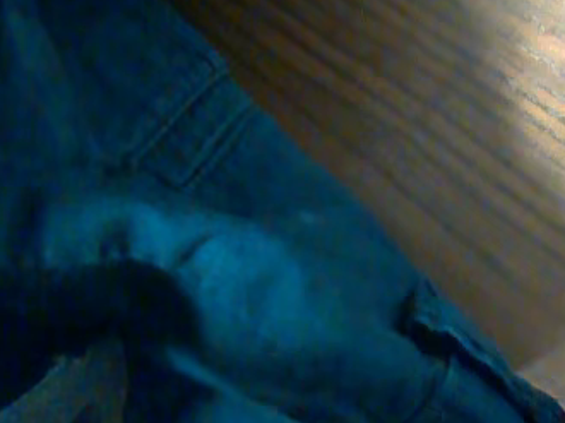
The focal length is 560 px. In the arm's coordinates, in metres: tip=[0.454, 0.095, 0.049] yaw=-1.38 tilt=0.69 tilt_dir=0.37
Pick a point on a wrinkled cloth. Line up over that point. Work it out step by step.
Wrinkled cloth: at (64, 192)
Spot straight below the gripper: (380, 348)
Error right in the picture ≈ -0.093 m
Error up in the picture ≈ 0.041 m
Picture right, in the arm's axes = (cos(yaw), sin(yaw)) = (cos(-1.38), sin(-1.38)) = (0.190, -0.982)
Picture up, in the arm's axes = (-sin(yaw), cos(yaw)) = (0.982, 0.190)
Move = error right · picture right + error up · picture up = -0.093 · (0.190, -0.982) + 0.041 · (0.982, 0.190) = (0.023, 0.099) m
Target = tip + move = (0.454, 0.095) + (0.023, 0.099) = (0.477, 0.194) m
Length of the move = √(0.023² + 0.099²) = 0.102 m
Lined up before moving (within 0.02 m)? 0.102 ≥ 0.02, so no
